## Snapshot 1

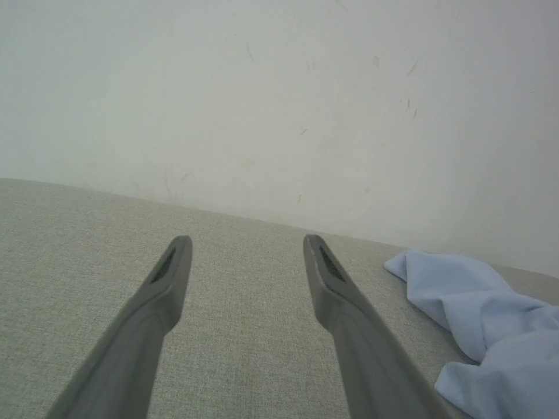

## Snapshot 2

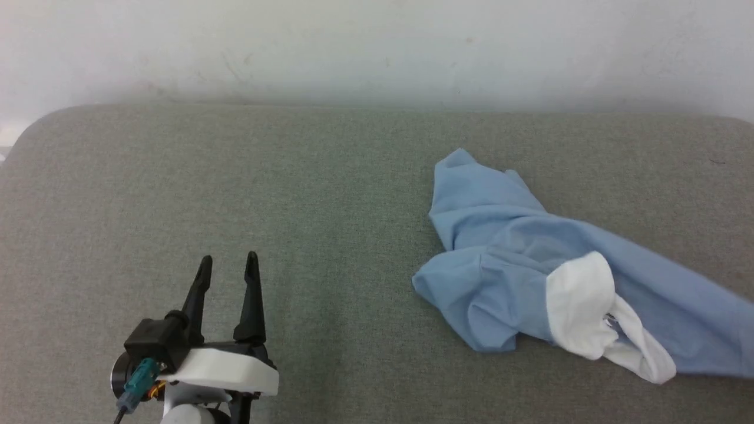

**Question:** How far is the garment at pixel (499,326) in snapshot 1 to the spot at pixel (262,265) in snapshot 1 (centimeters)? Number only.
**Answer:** 22.2

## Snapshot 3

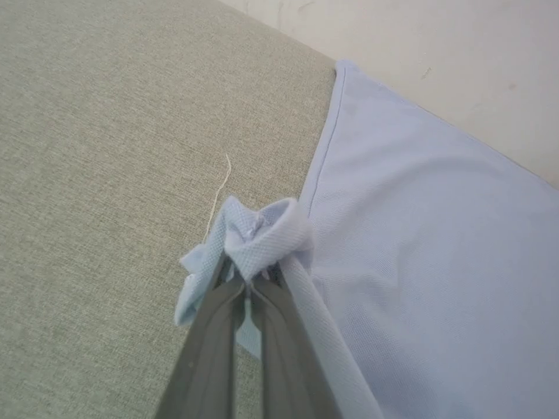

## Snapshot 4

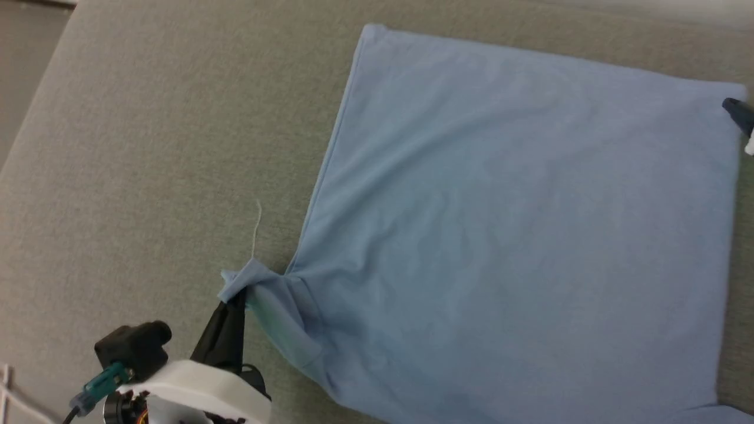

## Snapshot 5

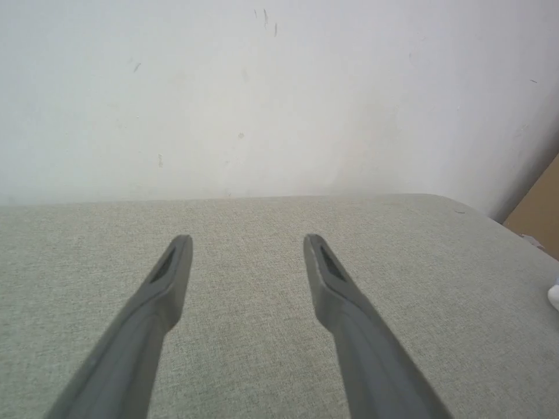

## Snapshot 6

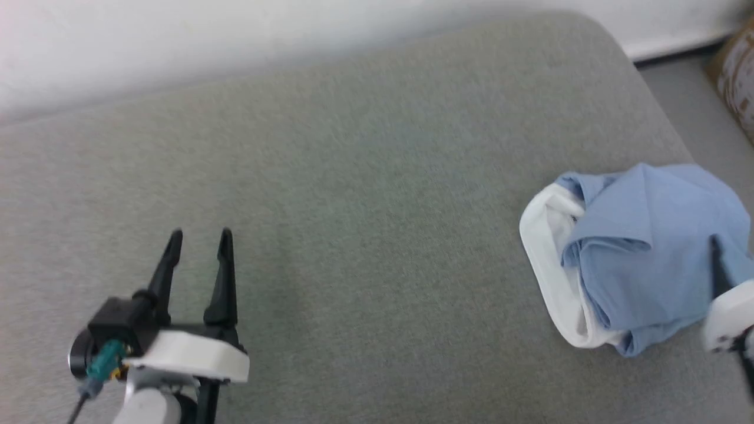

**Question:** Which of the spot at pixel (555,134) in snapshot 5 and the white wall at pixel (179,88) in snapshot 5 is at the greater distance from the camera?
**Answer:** spot at pixel (555,134) in snapshot 5

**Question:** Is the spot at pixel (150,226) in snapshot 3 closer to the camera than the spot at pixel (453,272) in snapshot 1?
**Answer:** Yes

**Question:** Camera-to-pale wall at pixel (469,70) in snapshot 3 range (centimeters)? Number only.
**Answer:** 46.9

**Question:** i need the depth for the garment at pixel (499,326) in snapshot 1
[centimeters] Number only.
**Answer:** 25.5

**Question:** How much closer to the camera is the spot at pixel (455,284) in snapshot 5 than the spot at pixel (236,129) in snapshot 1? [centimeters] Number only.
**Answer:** 21.0

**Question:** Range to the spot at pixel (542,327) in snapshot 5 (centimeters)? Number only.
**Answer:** 27.6

